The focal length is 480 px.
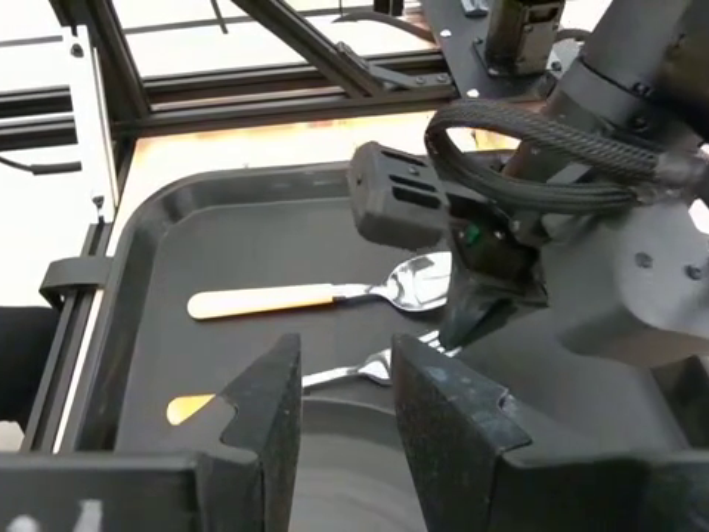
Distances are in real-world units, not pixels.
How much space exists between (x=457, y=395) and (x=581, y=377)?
24.6 centimetres

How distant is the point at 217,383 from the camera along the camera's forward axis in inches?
11.11

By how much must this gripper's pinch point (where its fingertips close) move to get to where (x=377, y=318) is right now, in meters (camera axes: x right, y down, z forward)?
(0.014, 0.015, 0.202)

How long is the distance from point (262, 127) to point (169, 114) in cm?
8.7

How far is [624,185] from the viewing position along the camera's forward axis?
0.16 metres

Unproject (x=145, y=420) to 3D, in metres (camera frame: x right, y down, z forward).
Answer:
(-0.122, 0.090, 0.267)

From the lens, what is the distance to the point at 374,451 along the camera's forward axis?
0.25 m

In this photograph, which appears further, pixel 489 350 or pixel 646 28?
pixel 489 350

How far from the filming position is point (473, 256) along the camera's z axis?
21.9 cm

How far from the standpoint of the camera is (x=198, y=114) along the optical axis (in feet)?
1.40

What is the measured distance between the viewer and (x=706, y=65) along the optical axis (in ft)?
0.45

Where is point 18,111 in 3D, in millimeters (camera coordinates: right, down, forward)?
(-331, -152, 436)

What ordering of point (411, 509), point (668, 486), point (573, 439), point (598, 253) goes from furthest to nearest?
point (411, 509), point (598, 253), point (573, 439), point (668, 486)

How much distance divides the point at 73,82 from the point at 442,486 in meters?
0.40

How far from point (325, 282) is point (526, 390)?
0.14 meters

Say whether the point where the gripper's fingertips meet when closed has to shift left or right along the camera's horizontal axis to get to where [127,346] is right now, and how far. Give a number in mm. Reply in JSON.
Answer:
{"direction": "left", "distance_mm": 145}

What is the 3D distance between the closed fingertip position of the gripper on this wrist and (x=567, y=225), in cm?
11.3

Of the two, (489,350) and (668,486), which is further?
(489,350)

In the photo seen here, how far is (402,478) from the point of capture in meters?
0.24

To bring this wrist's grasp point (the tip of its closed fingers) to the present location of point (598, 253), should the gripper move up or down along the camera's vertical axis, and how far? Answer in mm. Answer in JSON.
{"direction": "up", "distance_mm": 23}

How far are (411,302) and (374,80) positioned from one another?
21.8cm

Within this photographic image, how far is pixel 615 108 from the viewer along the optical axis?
0.17 metres

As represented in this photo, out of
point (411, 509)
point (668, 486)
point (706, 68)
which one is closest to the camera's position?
point (668, 486)

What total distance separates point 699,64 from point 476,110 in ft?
0.20

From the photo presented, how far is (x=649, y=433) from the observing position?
0.886 ft

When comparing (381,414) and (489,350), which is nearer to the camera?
(381,414)

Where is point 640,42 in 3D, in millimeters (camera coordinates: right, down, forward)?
(89, -70, 158)
